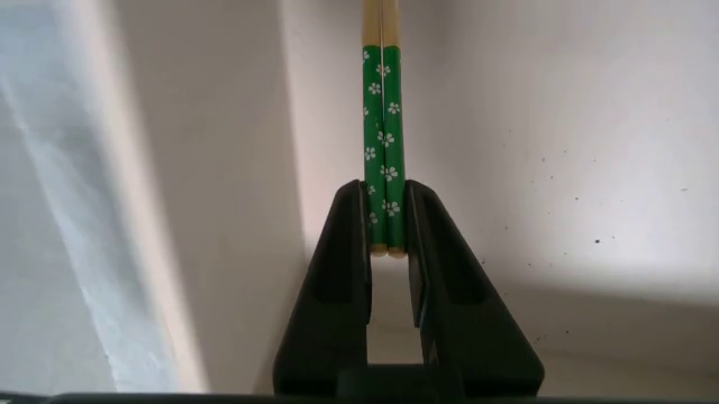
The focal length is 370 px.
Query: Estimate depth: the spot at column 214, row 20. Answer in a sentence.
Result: In this image, the depth of the spot at column 214, row 20 is roughly 17.0 cm.
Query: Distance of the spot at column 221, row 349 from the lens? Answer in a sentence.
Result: The depth of the spot at column 221, row 349 is 19.1 cm.
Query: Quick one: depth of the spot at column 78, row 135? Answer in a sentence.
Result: The depth of the spot at column 78, row 135 is 79.4 cm.
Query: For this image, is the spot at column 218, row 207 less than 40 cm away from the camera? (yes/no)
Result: yes
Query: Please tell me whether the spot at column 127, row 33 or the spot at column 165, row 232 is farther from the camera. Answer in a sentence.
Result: Between the spot at column 165, row 232 and the spot at column 127, row 33, the one that lies farther from the camera is the spot at column 165, row 232.
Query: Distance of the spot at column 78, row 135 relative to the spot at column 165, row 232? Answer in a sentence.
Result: The spot at column 165, row 232 and the spot at column 78, row 135 sit about 85.3 cm from each other.
